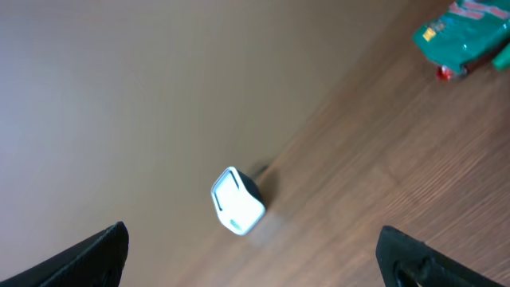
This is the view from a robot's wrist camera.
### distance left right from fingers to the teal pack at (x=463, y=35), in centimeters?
23.6 right

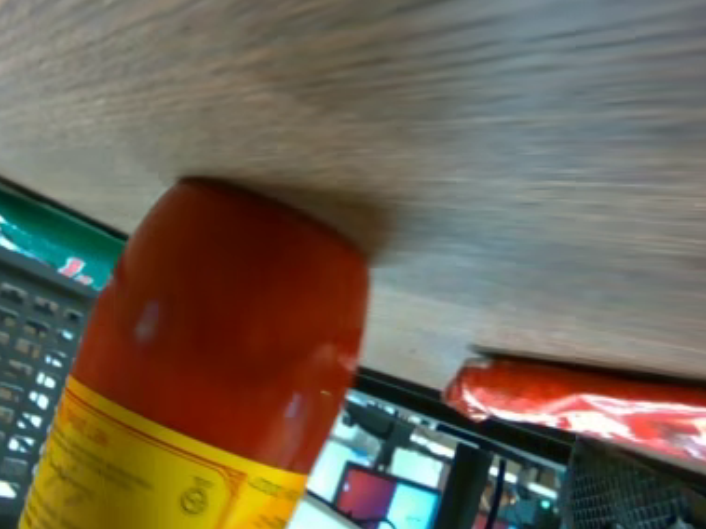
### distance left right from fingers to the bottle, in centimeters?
1.1 left

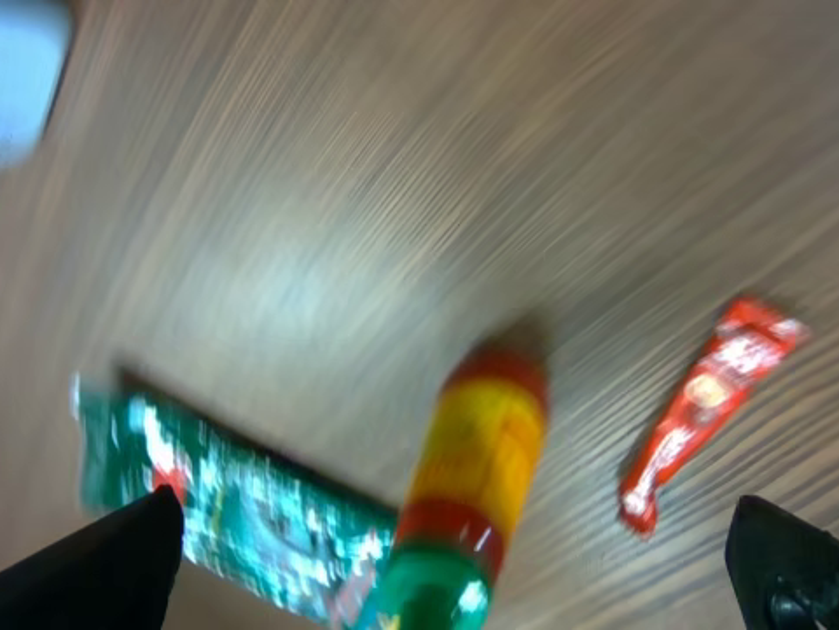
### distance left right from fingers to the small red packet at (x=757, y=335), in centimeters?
14.9 right

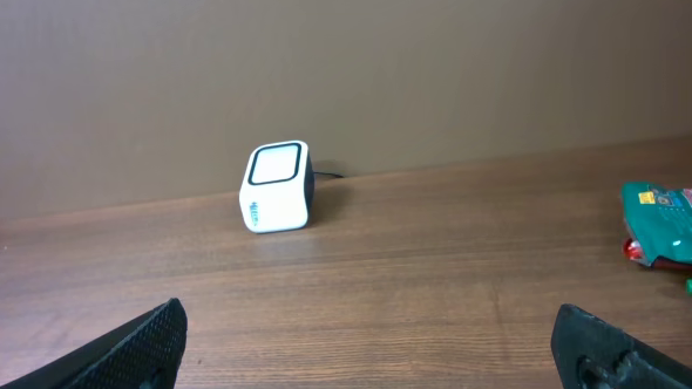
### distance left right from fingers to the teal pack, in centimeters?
28.2 right

